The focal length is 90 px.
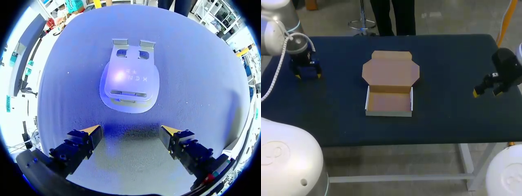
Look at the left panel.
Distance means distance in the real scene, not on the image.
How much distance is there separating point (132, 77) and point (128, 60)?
0.03 metres

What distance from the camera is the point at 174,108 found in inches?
4.48

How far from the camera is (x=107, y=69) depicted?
4.73 inches

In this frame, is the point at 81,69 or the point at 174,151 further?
the point at 81,69

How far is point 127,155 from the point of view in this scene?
0.10 meters

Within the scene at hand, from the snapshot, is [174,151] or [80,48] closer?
[174,151]

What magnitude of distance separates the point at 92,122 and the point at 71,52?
0.14 m

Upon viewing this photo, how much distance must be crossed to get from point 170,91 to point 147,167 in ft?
0.41

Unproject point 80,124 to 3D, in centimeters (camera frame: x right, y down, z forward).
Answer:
(-7.6, 4.3, 10.9)

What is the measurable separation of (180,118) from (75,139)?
0.14m

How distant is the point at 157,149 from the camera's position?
0.347 ft

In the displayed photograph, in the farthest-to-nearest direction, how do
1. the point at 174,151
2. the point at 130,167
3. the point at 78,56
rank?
the point at 78,56, the point at 130,167, the point at 174,151

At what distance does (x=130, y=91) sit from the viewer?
0.10 m

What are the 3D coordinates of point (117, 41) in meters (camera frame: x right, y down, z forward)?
(-0.019, -0.072, 0.098)

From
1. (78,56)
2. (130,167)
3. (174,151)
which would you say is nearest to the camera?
(174,151)

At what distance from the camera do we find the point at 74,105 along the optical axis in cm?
11.3

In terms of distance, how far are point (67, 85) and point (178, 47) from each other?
212 mm

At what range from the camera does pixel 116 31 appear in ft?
0.43

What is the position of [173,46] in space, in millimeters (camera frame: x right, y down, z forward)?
(78, -91, 128)

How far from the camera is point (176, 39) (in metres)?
0.13

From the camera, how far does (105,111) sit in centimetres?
11.3

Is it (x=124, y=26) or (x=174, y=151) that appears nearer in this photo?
(x=174, y=151)

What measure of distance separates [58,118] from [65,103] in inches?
1.33
